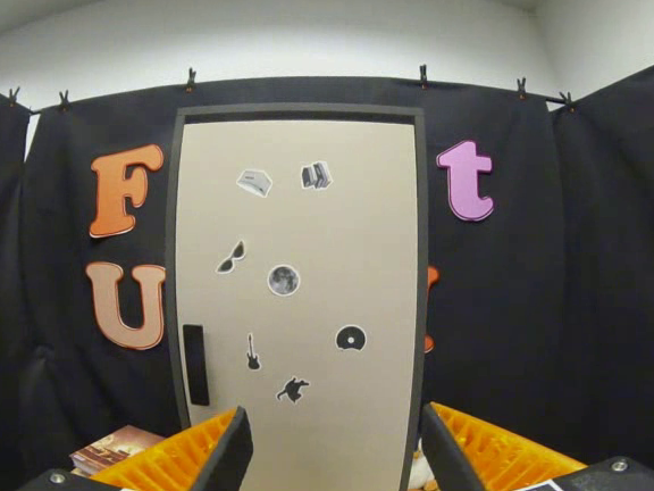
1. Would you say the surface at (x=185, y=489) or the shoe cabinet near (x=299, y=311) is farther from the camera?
The shoe cabinet near (x=299, y=311)
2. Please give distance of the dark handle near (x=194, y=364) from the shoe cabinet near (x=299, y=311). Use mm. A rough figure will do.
150 mm
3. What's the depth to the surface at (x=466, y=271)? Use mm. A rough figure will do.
1000 mm
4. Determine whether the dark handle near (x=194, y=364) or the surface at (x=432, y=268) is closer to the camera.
The dark handle near (x=194, y=364)
